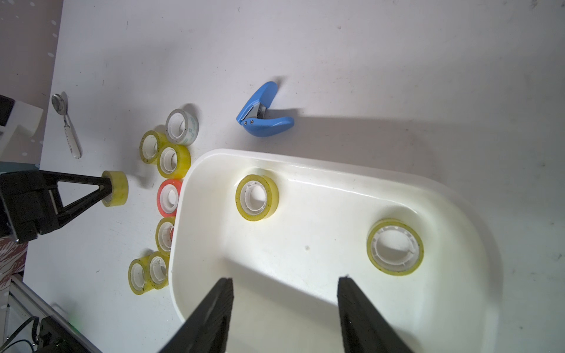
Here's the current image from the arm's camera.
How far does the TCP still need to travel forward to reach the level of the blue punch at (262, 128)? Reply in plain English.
6.2 inches in the pointing direction.
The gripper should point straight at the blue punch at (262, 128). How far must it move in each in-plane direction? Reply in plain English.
Move 1.0 inches left and 1.3 inches up.
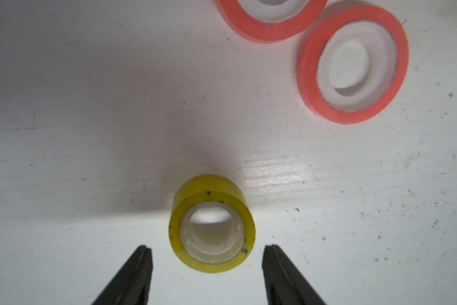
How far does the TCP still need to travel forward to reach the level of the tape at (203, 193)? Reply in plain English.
0.6 inches in the pointing direction.
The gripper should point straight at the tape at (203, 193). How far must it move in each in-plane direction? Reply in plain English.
Move 0.1 inches left and 0.8 inches up.
